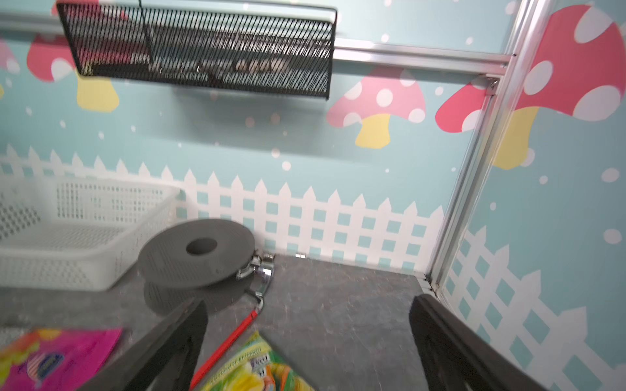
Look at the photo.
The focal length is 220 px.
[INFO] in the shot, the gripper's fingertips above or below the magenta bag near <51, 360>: above
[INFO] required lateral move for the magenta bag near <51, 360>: left
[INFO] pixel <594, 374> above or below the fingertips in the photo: below
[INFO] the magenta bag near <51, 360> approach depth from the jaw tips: 3.5 in
